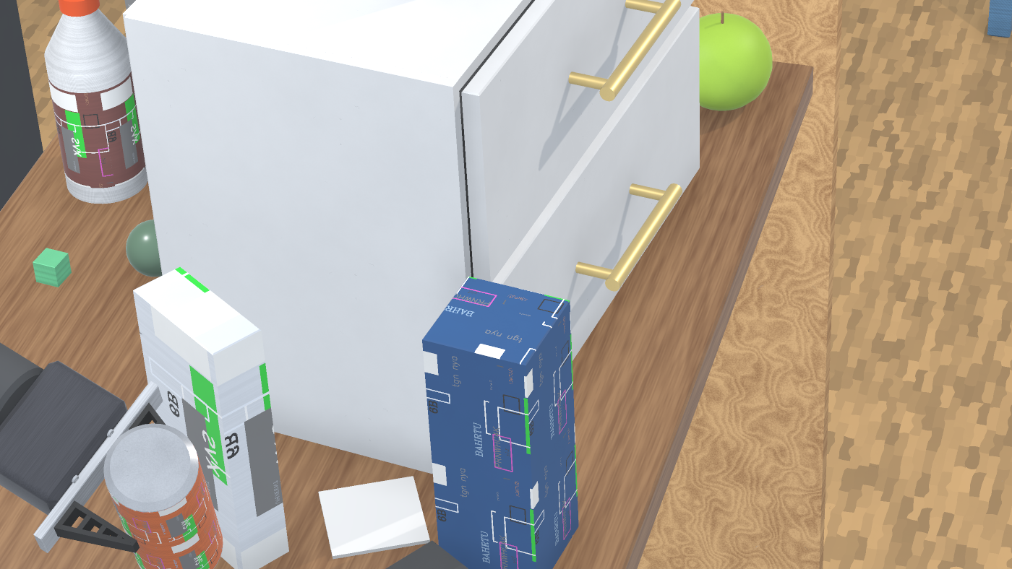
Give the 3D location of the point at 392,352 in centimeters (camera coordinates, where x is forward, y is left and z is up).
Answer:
(184.1, 7.5, -4.5)

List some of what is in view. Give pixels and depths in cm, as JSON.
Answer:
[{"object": "cube", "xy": [52, 267], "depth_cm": 206.8}, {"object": "bottle", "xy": [95, 105], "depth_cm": 210.5}]

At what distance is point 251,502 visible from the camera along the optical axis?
1792 millimetres

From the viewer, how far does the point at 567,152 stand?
1.863m

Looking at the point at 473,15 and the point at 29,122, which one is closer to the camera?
the point at 473,15

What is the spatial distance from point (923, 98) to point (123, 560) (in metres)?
2.155

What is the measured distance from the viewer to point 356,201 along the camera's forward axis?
1774 millimetres

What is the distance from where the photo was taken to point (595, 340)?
2001 mm

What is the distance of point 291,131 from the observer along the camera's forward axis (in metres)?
1.761

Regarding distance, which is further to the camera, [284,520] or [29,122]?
[29,122]

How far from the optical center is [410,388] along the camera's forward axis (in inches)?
73.01

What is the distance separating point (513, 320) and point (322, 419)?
0.244 metres

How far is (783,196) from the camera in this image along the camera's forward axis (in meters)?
2.419

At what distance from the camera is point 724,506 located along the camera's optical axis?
104.74 inches

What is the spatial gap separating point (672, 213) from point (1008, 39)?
1887 mm

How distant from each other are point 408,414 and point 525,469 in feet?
0.519

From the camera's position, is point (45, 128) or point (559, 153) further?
point (45, 128)

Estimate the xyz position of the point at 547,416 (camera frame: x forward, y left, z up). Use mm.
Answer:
(1739, -26, -82)
